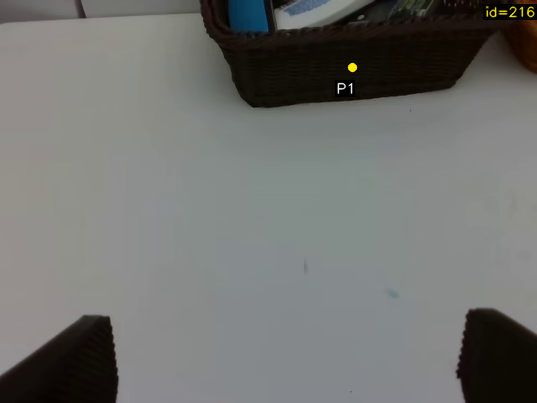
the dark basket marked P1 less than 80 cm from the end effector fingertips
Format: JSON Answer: {"result": true}
